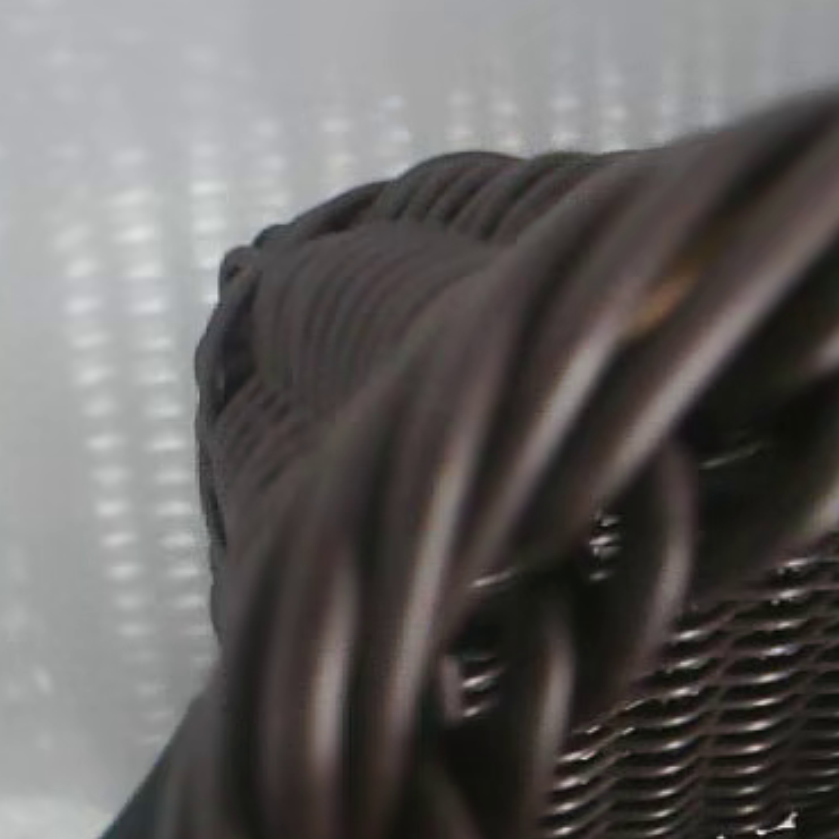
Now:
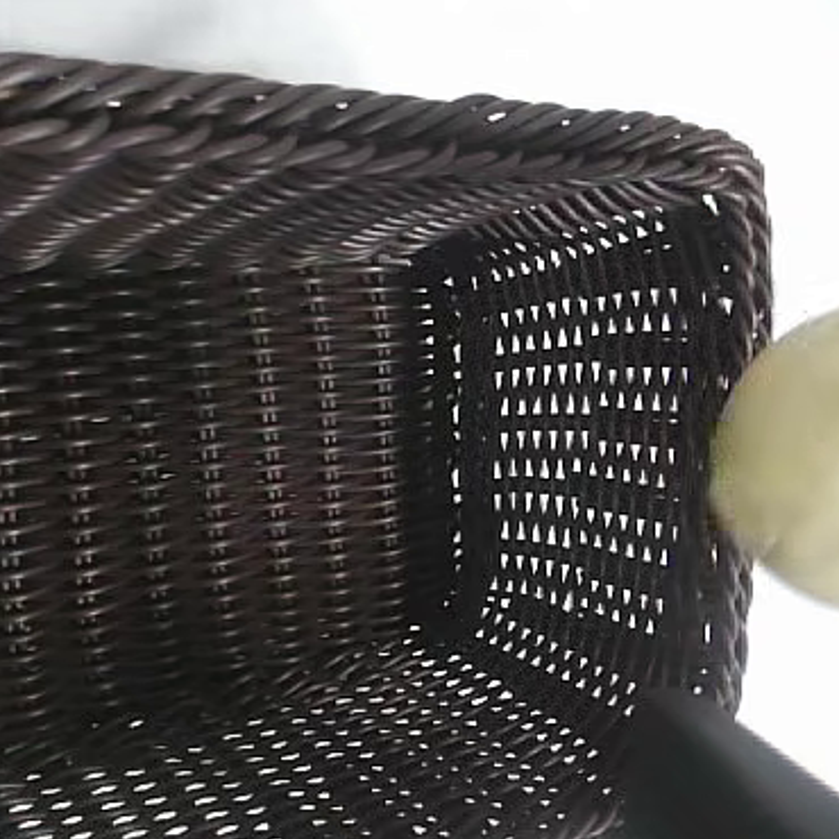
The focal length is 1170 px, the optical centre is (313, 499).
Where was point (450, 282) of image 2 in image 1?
out of view
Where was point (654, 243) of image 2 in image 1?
out of view
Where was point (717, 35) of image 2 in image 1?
out of view
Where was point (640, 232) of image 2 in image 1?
out of view
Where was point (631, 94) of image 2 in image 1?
out of view
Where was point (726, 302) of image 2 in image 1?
out of view
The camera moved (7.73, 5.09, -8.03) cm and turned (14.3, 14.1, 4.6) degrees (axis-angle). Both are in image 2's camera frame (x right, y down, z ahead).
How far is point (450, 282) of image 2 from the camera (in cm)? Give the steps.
In image 1: out of view, so can't triangulate
Depth ≈ 37.0 cm
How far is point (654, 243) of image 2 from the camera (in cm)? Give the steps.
In image 1: out of view, so can't triangulate
Depth ≈ 31.4 cm
